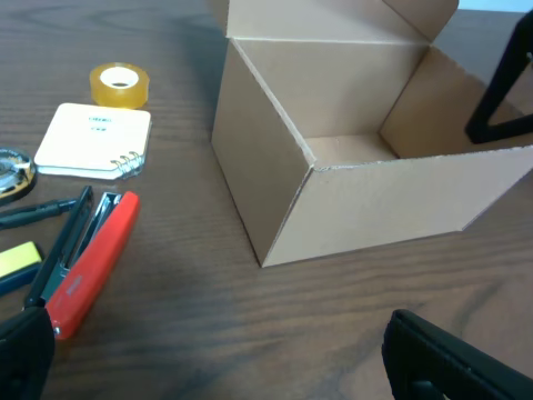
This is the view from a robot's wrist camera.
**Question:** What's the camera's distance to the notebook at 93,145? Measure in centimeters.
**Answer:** 28.8 centimeters

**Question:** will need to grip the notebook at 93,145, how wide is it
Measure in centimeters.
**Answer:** 8.0 centimeters

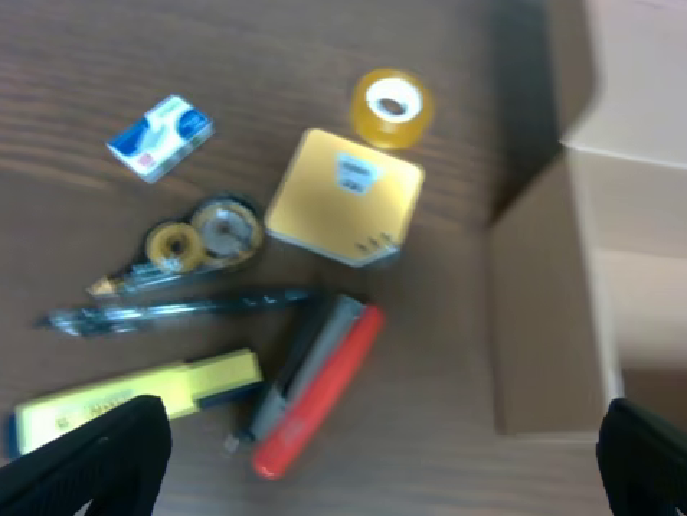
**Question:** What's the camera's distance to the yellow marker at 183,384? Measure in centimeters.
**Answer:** 23.3 centimeters

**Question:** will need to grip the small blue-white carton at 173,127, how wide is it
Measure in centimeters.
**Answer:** 3.3 centimeters

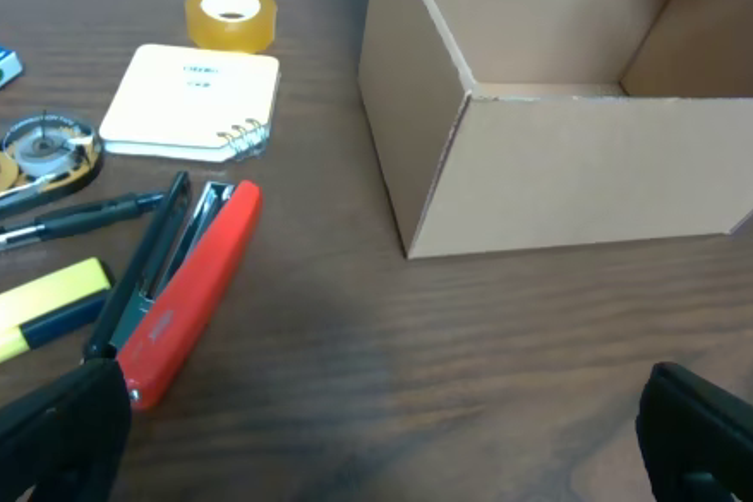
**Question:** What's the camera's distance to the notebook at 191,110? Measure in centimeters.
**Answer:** 28.7 centimeters

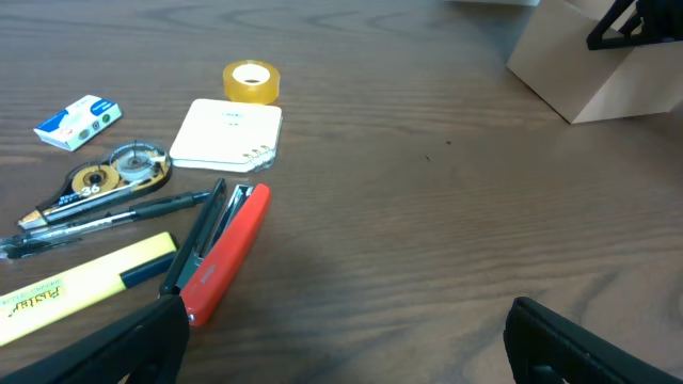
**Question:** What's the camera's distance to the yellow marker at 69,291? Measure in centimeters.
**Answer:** 19.1 centimeters

